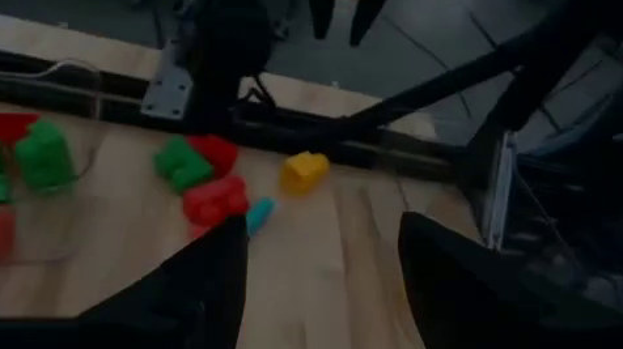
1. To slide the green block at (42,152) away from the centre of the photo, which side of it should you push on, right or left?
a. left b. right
b
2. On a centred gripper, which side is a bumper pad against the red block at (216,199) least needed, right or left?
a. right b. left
a
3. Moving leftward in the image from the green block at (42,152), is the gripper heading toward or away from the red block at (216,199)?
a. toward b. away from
b
